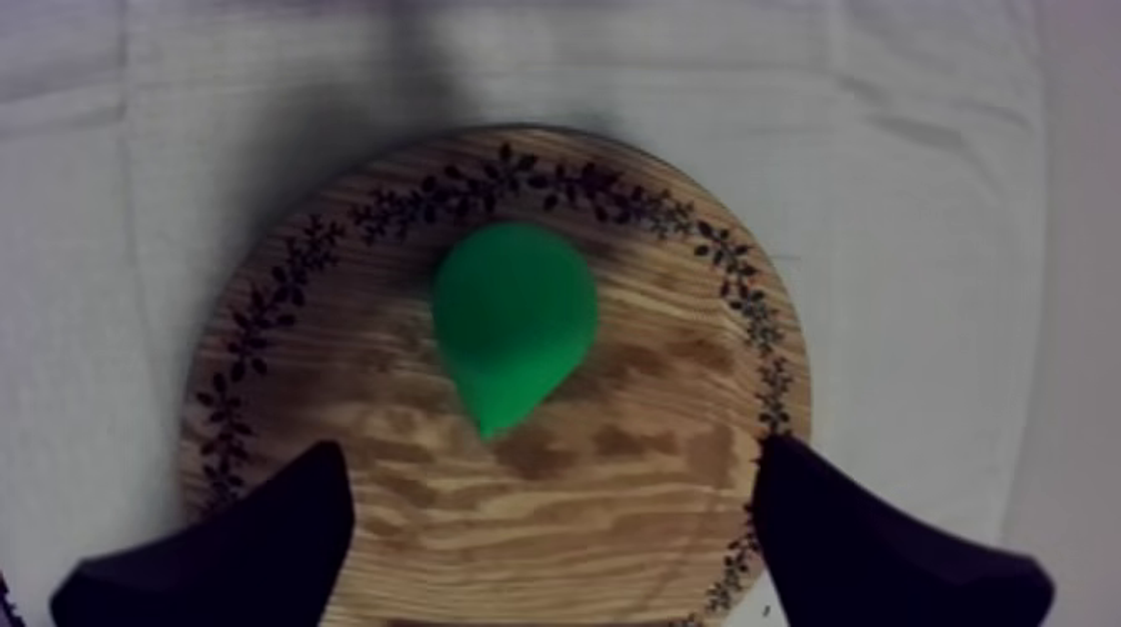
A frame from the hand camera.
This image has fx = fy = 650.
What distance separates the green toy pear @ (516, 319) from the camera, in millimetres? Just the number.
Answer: 218
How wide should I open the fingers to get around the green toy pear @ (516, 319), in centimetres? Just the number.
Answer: 6
